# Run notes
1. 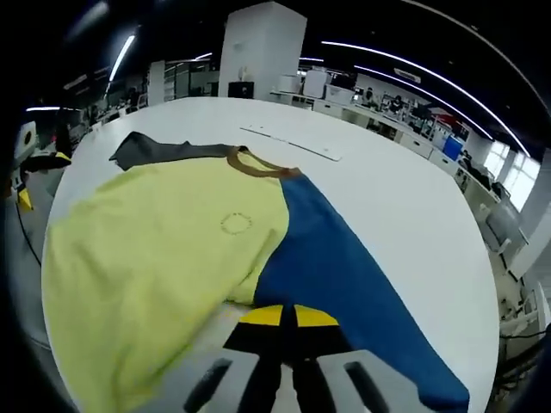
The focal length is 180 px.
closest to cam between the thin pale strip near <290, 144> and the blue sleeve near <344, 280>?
the blue sleeve
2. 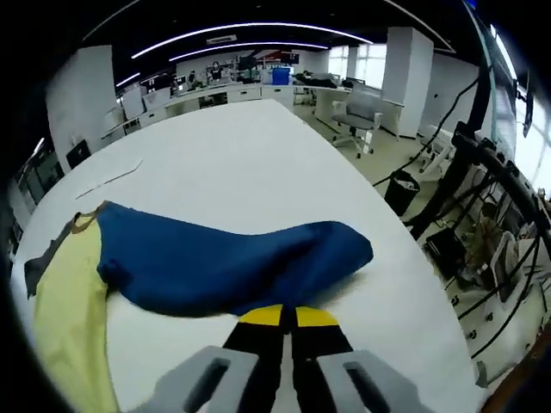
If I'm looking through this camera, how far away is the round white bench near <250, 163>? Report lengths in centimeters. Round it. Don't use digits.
twenty-nine centimetres
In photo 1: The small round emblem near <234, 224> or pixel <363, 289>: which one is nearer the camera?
pixel <363, 289>
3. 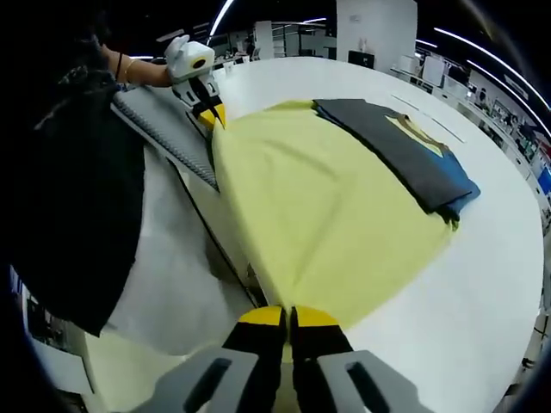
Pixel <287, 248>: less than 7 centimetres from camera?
no
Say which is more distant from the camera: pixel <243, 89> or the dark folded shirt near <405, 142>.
pixel <243, 89>
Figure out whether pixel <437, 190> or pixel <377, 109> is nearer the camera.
pixel <437, 190>
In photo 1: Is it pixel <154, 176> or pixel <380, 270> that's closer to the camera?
pixel <380, 270>
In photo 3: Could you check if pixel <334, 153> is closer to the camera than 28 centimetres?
yes
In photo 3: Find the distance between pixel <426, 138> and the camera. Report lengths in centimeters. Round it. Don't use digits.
twenty-four centimetres
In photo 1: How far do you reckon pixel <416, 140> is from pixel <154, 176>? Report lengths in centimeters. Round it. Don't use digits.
two hundred twenty-three centimetres
